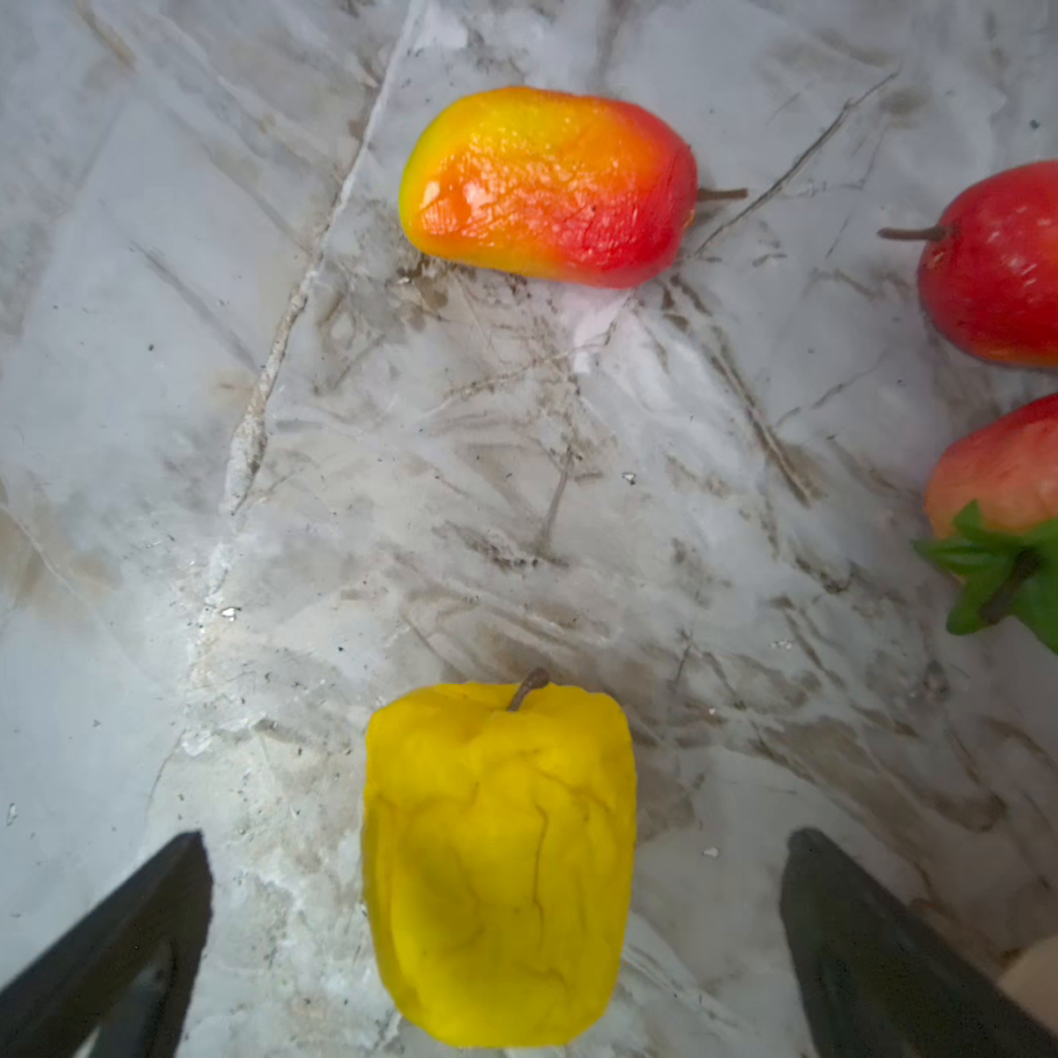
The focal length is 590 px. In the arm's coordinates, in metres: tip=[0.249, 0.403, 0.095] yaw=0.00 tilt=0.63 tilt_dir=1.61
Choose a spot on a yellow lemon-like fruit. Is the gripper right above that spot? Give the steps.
Yellow lemon-like fruit: pixel (502, 769)
Where the gripper would land: (494, 826)
Offset right in the picture ≈ 0.002 m
Offset up in the picture ≈ 0.009 m
Picture right, in the arm's axes = (cos(yaw), sin(yaw)) = (cos(0.00), sin(0.00)) = (1.000, 0.000)
Picture up, in the arm's axes = (-sin(yaw), cos(yaw)) = (0.000, 1.000)
Move = offset right × picture right + offset up × picture up = 0.002 × (1.000, 0.000) + 0.009 × (0.000, 1.000) = (0.002, 0.009) m
Target = tip + move = (0.249, 0.403) + (0.002, 0.009) = (0.251, 0.412) m
Distance to move = √(0.002² + 0.009²) = 0.009 m
Lined up (within 0.02 m)? 0.009 < 0.02, so yes
